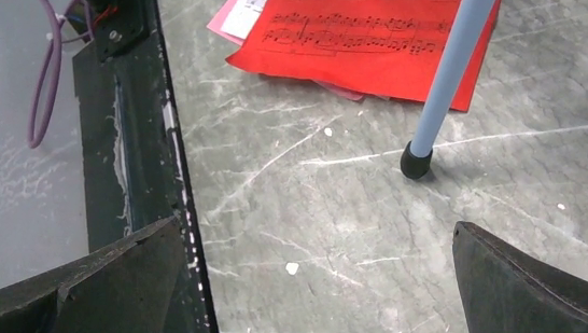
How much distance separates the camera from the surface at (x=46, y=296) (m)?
0.087 m.
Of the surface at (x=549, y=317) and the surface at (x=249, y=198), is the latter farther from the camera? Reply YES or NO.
YES.
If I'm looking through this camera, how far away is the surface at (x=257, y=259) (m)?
0.357 m.
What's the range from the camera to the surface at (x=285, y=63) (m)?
0.389 m.
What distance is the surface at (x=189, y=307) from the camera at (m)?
0.372 m.
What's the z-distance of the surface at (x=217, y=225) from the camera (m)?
0.388 m.
